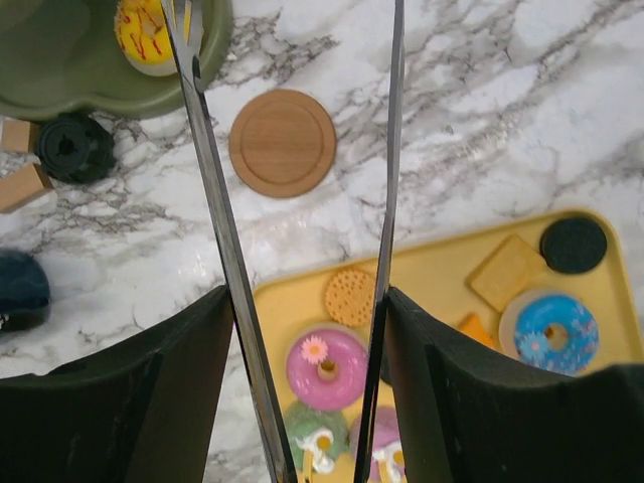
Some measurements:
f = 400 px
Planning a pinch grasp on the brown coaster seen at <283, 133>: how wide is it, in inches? approximately 3.5 in
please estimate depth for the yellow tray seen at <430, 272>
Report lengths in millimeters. approximately 323 mm
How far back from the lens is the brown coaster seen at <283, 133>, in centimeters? approximately 32.7 cm
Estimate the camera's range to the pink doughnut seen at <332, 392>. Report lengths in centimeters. approximately 30.3 cm
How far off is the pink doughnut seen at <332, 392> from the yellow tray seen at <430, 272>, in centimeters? approximately 12.4 cm
